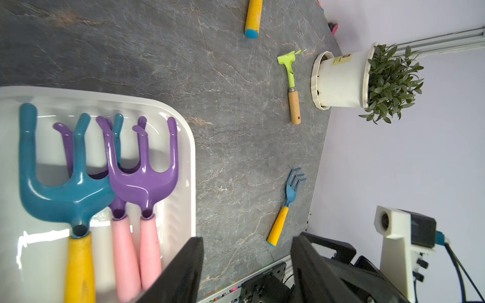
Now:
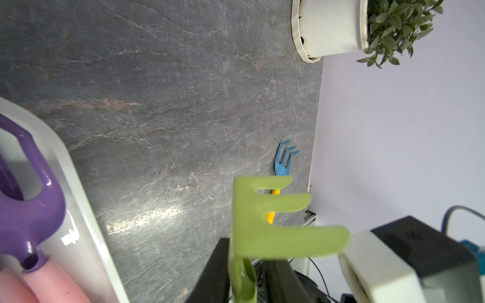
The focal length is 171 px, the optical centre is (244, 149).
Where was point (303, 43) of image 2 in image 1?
[318, 95]
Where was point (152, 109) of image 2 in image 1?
[218, 128]
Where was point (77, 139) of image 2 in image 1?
hidden
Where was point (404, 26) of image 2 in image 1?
[394, 98]
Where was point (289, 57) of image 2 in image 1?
[306, 103]
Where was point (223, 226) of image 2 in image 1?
[242, 229]
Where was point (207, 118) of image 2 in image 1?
[247, 140]
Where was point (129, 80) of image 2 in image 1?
[210, 108]
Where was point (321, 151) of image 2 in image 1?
[323, 183]
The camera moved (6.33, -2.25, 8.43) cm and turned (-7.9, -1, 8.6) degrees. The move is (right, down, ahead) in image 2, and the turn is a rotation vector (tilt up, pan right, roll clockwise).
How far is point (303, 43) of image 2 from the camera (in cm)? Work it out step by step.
In image 1: (318, 95)
Lens distortion: small, but non-square pixels can throw off triangulation
Estimated depth ≈ 40.6 cm
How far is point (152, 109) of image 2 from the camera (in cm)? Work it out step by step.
In image 1: (218, 128)
Lens distortion: small
Without the rotation = (218, 128) rotated by (7.9, 1, -8.6) degrees = (216, 108)
Parallax in x = 216 - 152 = 64 px
Pixels from centre = 216 - 244 = -28 px
Depth = (focal length × move right - pixels from centre × move ahead) / parallax = (171 × 6.33 - (-28) × 8.43) / 64 = (1082.43 - (-236.04)) / 64 = 1318.47 / 64 = 20.6 cm
